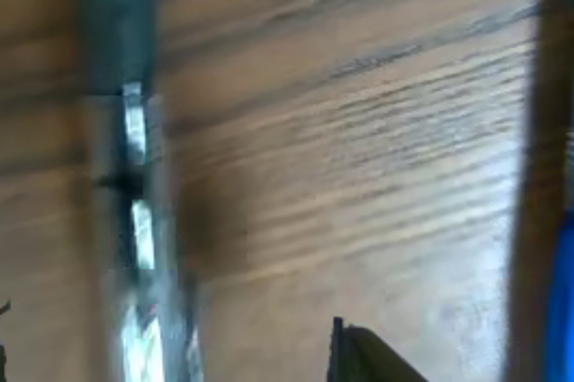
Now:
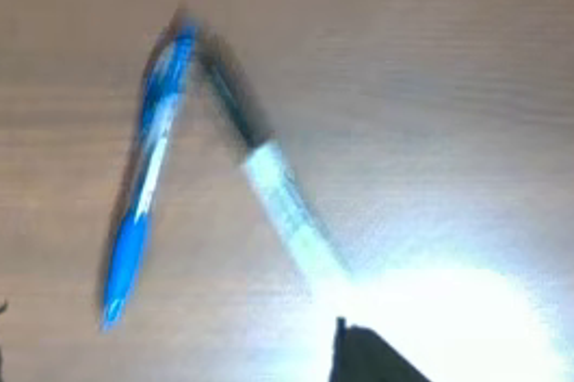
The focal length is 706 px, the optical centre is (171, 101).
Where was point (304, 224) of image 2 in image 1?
out of view
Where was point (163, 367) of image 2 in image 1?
out of view
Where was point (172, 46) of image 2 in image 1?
out of view
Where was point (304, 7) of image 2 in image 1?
out of view
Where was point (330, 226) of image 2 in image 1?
out of view
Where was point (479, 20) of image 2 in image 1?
out of view
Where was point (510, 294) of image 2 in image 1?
out of view
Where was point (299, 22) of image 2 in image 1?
out of view
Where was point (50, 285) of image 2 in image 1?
out of view
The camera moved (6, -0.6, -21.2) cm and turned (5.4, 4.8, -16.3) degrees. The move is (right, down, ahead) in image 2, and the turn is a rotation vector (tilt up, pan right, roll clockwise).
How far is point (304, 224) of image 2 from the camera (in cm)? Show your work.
Match in image 1: out of view, so can't triangulate
Depth ~ 32.9 cm
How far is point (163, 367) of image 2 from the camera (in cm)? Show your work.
Match in image 1: out of view, so can't triangulate
Depth ~ 33.8 cm
